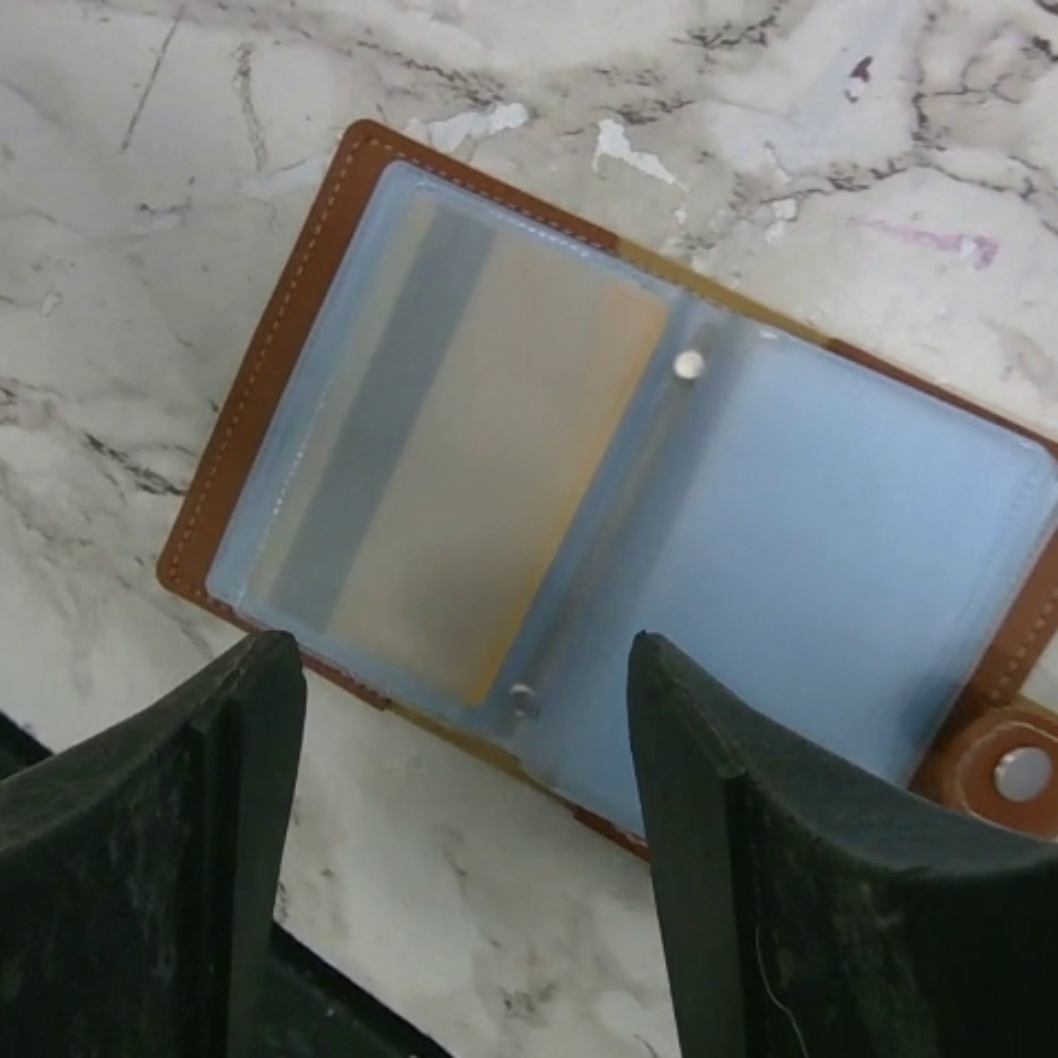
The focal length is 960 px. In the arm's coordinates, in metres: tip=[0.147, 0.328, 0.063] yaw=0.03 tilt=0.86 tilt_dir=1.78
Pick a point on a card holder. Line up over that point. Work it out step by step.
Card holder: pixel (549, 461)
Where the gripper would land: (513, 623)
Error right in the picture ≈ 0.007 m
Error up in the picture ≈ 0.032 m
Picture right, in the arm's axes = (cos(yaw), sin(yaw)) = (cos(0.03), sin(0.03)) = (1.000, 0.030)
Picture up, in the arm's axes = (-sin(yaw), cos(yaw)) = (-0.030, 1.000)
Move = error right · picture right + error up · picture up = 0.007 · (1.000, 0.030) + 0.032 · (-0.030, 1.000) = (0.006, 0.032) m
New position = tip + move = (0.147, 0.328) + (0.006, 0.032) = (0.153, 0.360) m
Distance to move = √(0.006² + 0.032²) = 0.033 m
Lined up before moving (within 0.02 m)? 0.033 ≥ 0.02, so no
